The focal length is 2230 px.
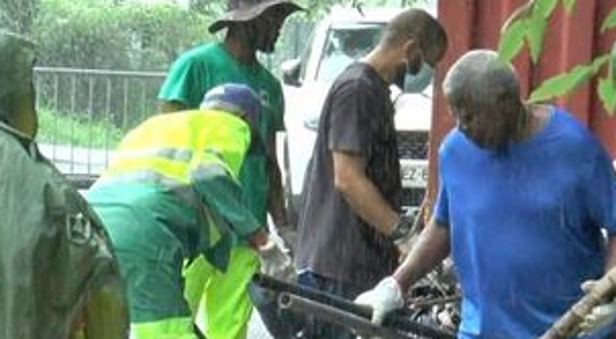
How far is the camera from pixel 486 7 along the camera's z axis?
34.2 feet

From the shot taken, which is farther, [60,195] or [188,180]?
[188,180]

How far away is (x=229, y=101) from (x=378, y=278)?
4.19 feet

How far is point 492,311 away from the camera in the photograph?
7062 mm

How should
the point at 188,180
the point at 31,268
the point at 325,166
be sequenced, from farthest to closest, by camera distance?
1. the point at 325,166
2. the point at 188,180
3. the point at 31,268

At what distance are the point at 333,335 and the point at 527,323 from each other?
231 centimetres

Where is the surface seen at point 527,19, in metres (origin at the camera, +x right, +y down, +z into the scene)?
(0.30, -0.21, 3.07)

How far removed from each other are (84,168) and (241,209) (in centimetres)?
1568

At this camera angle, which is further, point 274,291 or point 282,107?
point 282,107

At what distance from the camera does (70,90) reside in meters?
25.5

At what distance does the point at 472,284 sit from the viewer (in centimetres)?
715

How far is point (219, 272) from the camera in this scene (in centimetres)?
887

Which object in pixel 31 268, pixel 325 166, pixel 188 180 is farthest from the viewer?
pixel 325 166

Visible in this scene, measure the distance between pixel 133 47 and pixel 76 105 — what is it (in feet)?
34.8

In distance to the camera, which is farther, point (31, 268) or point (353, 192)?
point (353, 192)

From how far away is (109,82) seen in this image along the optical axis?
2545 cm

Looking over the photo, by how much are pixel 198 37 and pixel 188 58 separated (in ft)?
88.9

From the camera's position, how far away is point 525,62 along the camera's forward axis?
398 inches

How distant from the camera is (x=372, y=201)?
9.07 meters

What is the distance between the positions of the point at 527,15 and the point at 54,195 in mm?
3157

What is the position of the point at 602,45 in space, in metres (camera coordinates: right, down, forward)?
(1.32, -0.55, 9.93)

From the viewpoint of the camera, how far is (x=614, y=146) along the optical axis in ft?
33.4

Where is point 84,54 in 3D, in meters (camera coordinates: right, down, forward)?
(-3.53, -1.82, 35.26)
